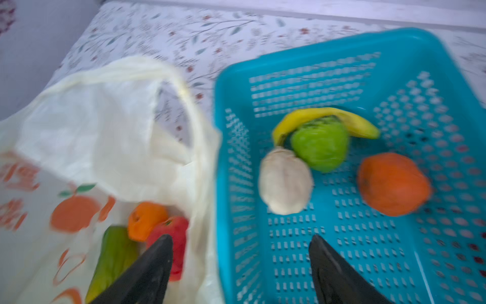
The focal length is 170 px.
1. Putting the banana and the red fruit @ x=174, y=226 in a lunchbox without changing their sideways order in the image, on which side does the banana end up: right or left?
right
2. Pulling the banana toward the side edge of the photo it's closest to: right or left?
right
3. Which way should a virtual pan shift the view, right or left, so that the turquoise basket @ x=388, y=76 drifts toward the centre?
right
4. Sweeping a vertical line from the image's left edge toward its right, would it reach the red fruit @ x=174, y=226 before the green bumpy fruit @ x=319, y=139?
yes
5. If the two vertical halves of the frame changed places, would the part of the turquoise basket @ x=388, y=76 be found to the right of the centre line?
no
